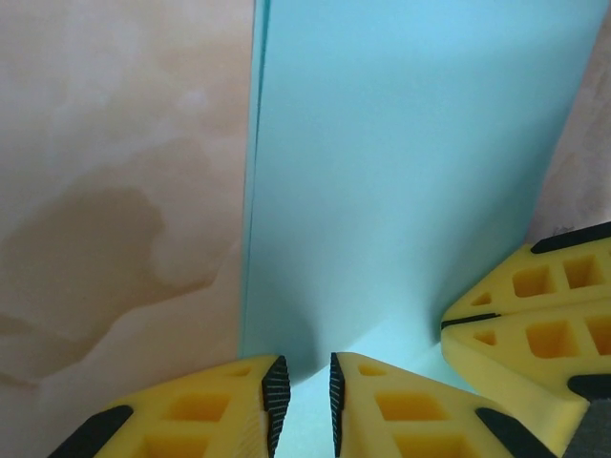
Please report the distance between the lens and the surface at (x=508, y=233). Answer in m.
Roughly 0.126 m from the viewpoint.
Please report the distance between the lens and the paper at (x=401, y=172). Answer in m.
Roughly 0.094 m from the viewpoint.
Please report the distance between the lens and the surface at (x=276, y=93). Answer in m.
Roughly 0.073 m from the viewpoint.
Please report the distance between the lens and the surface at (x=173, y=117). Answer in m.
Roughly 0.065 m from the viewpoint.
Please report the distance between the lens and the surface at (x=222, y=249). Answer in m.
Roughly 0.076 m from the viewpoint.
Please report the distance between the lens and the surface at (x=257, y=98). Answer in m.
Roughly 0.071 m from the viewpoint.
